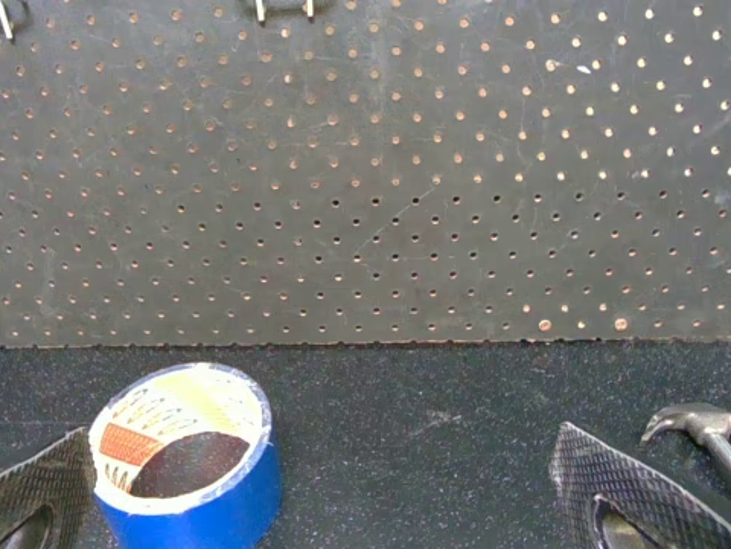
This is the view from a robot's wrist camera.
If this image were projected onto a see-through screen, is the blue tape at (226,523) on the right or left for viewers on the projector's side?
left
If the blue tape at (226,523) and the hammer at (710,421) traded places, would the blue tape at (226,523) end up to the right or left of the hammer at (710,421)?
right
